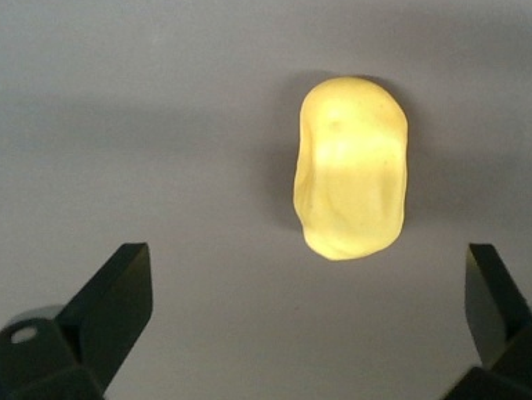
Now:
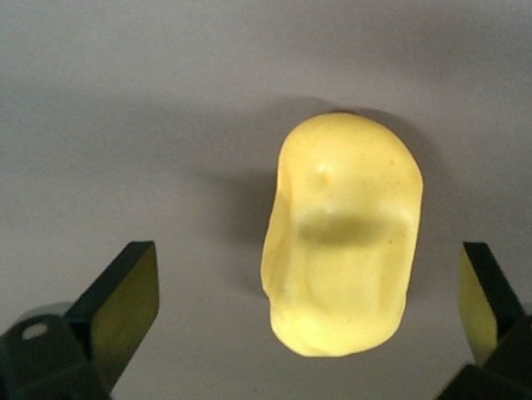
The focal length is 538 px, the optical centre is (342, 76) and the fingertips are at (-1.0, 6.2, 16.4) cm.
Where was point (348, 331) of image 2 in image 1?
[363, 234]
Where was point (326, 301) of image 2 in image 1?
[344, 211]
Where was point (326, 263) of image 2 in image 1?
[340, 182]
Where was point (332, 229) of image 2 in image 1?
[343, 157]
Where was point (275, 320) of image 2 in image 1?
[307, 232]
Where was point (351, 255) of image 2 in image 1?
[358, 175]
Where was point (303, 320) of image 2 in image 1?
[328, 228]
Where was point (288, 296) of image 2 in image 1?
[315, 210]
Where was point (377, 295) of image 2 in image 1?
[381, 204]
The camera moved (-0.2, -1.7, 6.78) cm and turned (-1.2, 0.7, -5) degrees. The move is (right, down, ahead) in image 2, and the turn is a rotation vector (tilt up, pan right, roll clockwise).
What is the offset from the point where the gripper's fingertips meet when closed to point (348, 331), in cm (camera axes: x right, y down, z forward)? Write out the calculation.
In image 1: (363, 234)
Lens distortion: small
Without the rotation = (363, 234) rotated by (1.2, -0.7, 5) degrees = (343, 223)
Shift in y = 223 - 331 = -108 px
Pixels from centre = 223 - 76 = 147 px
Depth = (focal length * move down - pixels from centre * move ahead) / shift = (538 * (-1.7) - 147 * 6.78) / (-108) = (-914.6 - 996.66) / (-108) = -1911.26 / (-108) = 17.7 cm
Right of the camera = (x - centre x) * depth / focal length = (348 - 342) * 17.7 / 538 = 0.2 cm
Down from the camera = (y - centre y) * depth / focal length = (331 - 76) * 17.7 / 538 = 8.4 cm
Offset = (right, down, depth) - fingertips = (0.2, 8.4, 17.7) - (-1.0, 6.2, 16.4) = (1.2, 2.2, 1.3) cm
Between the fingers? no
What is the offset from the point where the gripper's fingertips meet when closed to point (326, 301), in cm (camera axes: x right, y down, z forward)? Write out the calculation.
In image 1: (344, 211)
Lens distortion: small
Without the rotation = (344, 211) rotated by (1.2, -0.7, 5) degrees = (326, 198)
Shift in y = 198 - 301 = -103 px
Pixels from centre = 198 - 76 = 122 px
Depth = (focal length * move down - pixels from centre * move ahead) / shift = (538 * (-1.7) - 122 * 6.78) / (-103) = (-914.6 - 827.16) / (-103) = -1741.76 / (-103) = 16.9 cm
Right of the camera = (x - centre x) * depth / focal length = (326 - 342) * 16.9 / 538 = -0.5 cm
Down from the camera = (y - centre y) * depth / focal length = (301 - 76) * 16.9 / 538 = 7.1 cm
Offset = (right, down, depth) - fingertips = (-0.5, 7.1, 16.9) - (-1.0, 6.2, 16.4) = (0.5, 0.9, 0.5) cm
Between the fingers? yes
